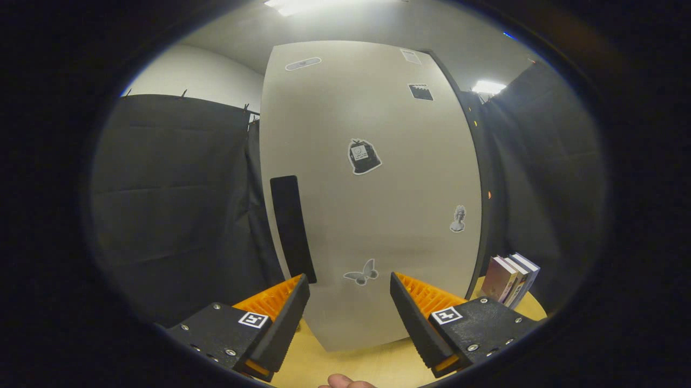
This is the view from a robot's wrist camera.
Prompt: Estimate the distance from the camera to pixel column 248, row 88. Roughly is fine.
Response: That's 120 cm.

Prompt: how far away is pixel column 207, row 199 from the camera in this shot
Roughly is fine.
Response: Close to 73 cm.

Prompt: I need the actual distance from pixel column 207, row 199 to pixel column 278, row 272, not the on-screen one. Roughly is fine.
Response: I get 61 cm.

Prompt: How far away does pixel column 493, row 198 sit from the point where this was shot? Roughly is fine.
Response: Maybe 76 cm.

Prompt: Work out how far pixel column 211, row 182 is from the camera's viewpoint. Roughly is fine.
Response: Somewhere near 77 cm.

Prompt: How much distance separates the camera from pixel column 278, row 272? Roughly is fine.
Response: I'd estimate 86 cm.

Prompt: Could you estimate how far pixel column 236, row 116 is from the camera? Roughly is fine.
Response: The camera is 95 cm from pixel column 236, row 116.

